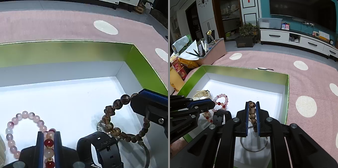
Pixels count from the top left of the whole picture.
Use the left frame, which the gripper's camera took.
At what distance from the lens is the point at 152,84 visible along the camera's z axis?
0.20 m

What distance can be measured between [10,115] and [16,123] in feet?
0.04

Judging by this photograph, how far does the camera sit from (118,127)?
18.8 centimetres

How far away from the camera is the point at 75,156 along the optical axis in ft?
0.29

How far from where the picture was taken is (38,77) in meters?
0.20

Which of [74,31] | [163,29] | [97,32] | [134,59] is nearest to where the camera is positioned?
[134,59]

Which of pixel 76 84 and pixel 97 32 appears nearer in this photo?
pixel 76 84

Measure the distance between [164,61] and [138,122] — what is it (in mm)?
259

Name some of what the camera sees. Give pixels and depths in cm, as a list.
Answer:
- green box [38,48]: 16.3 cm
- black watch [100,151]: 11.1 cm

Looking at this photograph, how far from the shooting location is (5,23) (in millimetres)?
293

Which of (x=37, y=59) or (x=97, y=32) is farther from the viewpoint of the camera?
(x=97, y=32)

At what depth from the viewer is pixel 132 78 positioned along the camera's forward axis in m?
0.23

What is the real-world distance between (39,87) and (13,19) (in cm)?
21.4

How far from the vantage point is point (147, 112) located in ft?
0.42

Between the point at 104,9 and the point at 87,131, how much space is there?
6.354 ft

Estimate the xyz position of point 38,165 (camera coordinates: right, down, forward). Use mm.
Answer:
(-24, 46, 75)

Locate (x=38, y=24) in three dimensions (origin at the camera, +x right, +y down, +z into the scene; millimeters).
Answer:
(-97, -139, 320)

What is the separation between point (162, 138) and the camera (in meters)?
0.18
